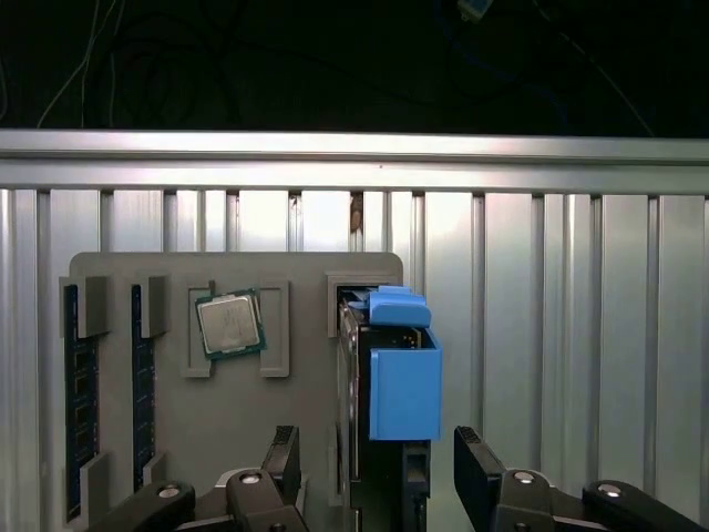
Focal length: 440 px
Is it the case that the ribbed metal table near column 554, row 334 is closer to the camera than point column 182, row 110? (yes/no)
Yes
Given 0.06 m, is the disk near column 404, row 388 nearer the camera than that? (yes/no)
No
What's the camera depth reading for point column 577, row 379, in metres?
0.292 m
From the camera's point of view, is the processor chip near column 230, row 324 more than 0.1 m away? (yes/no)
Yes
Give the depth of the grey holder tray near column 300, row 278 relative to the camera. Give it in metres.
0.274 m
Can you tell if point column 221, row 460 is closer to the camera than point column 500, row 126? (yes/no)
Yes
